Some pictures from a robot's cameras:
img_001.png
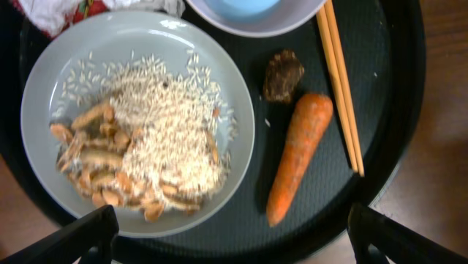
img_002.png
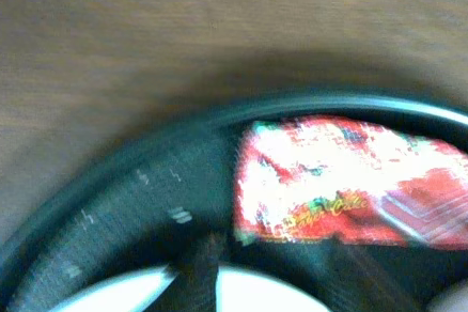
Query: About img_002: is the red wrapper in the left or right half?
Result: right
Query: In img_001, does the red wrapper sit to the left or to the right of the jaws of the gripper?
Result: left
